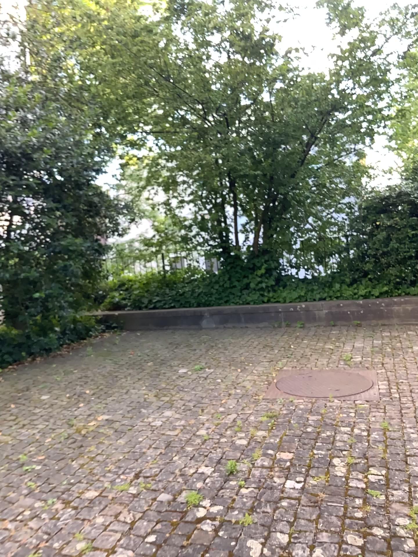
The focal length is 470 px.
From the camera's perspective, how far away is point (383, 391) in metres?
3.72

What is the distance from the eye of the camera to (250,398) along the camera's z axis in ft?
12.7

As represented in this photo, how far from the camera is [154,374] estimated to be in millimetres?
4855

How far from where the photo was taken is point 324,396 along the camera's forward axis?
12.3 feet

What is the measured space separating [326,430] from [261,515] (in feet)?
3.42

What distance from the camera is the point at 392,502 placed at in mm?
2227

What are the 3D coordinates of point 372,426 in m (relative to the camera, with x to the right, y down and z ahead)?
(1.08, 1.01, 3.08)

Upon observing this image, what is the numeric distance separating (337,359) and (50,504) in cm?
330

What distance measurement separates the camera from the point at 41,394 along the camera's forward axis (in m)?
4.34

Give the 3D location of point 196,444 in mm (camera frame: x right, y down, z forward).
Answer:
(-79, 1113, 3035)

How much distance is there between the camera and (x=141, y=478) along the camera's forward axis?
8.56ft

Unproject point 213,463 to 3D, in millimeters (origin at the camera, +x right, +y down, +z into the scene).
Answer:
(31, 1118, 2736)

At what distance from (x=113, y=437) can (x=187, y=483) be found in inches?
34.8

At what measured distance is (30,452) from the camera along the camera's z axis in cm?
304

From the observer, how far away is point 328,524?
208 cm
